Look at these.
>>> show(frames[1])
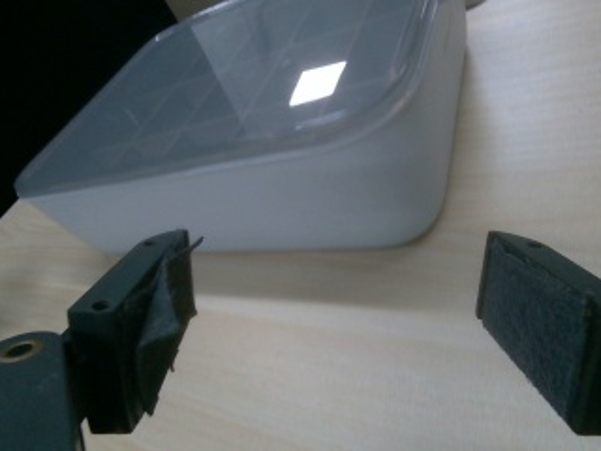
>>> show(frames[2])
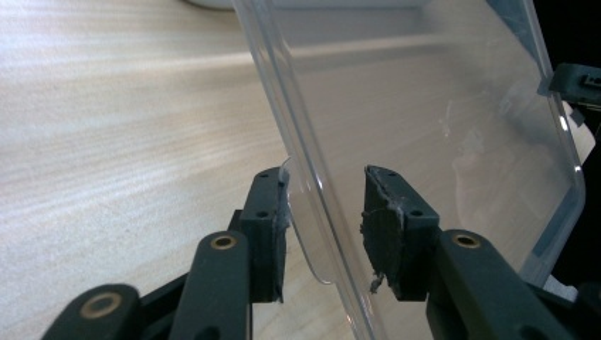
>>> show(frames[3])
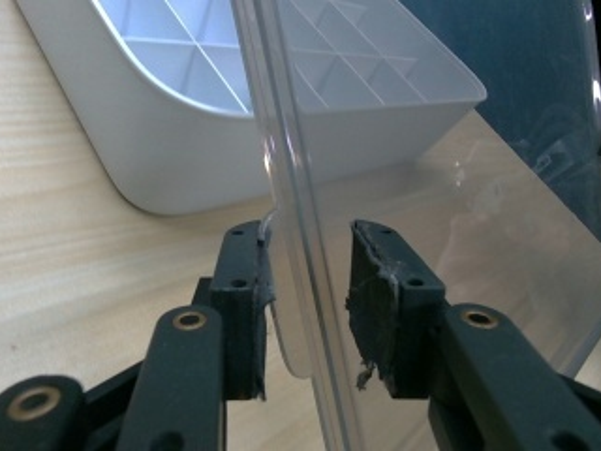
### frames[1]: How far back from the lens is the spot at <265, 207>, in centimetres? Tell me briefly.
Maybe 22.1 cm.

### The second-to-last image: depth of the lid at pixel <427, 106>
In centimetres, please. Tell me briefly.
Around 23.1 cm.

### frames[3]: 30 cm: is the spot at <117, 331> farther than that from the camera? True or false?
false

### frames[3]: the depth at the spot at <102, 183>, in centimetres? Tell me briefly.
That's 20.2 cm.

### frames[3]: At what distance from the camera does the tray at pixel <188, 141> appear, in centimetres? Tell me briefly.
16.6 cm or so.

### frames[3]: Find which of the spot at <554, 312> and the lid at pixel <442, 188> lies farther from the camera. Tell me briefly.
the spot at <554, 312>

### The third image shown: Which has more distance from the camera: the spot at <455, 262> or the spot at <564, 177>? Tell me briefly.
The spot at <564, 177> is the more distant one.

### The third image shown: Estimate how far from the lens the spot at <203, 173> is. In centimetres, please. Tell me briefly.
The camera is 18.7 cm from the spot at <203, 173>.

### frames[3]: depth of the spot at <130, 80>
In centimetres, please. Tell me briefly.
I'd estimate 15.7 cm.

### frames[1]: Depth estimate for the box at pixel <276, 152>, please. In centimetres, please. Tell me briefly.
I'd say 18.1 cm.

